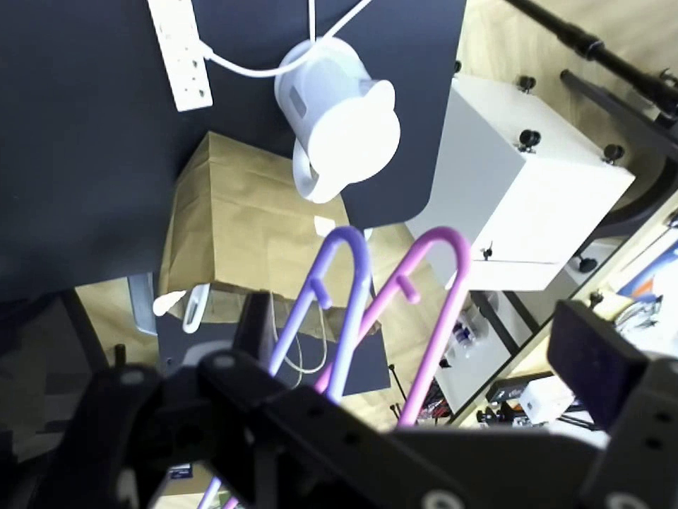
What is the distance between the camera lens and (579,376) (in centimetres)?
14.6

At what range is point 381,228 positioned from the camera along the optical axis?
212.2 centimetres

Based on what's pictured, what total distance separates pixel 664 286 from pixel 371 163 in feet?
4.449

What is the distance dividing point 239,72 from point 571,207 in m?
1.162

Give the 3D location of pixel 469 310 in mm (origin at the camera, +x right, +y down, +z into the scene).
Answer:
(675, 293, 2729)

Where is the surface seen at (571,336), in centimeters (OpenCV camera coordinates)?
(6.6, 2.3, 15.0)

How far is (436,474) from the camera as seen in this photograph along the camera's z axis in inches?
2.95

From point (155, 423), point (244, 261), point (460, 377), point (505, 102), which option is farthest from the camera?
point (460, 377)

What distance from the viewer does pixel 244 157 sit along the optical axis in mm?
776

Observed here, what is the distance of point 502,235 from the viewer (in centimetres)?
150.3

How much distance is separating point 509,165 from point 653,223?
46.8 cm

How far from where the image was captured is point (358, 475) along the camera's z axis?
0.248ft

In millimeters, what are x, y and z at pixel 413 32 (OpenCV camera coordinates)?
(110, -331, 779)

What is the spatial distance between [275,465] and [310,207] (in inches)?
27.51

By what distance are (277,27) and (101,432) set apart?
71.0 centimetres

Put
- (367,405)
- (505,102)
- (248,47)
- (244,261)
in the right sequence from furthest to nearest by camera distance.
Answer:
(367,405) → (505,102) → (248,47) → (244,261)

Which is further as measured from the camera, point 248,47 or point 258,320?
point 248,47

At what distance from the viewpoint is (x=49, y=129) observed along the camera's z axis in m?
0.703

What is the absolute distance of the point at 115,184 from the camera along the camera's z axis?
0.794 metres

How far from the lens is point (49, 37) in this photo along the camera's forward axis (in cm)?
62.9

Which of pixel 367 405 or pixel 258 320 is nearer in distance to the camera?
pixel 258 320

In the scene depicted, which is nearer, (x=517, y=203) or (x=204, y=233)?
(x=204, y=233)

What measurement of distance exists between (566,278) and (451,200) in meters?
0.969
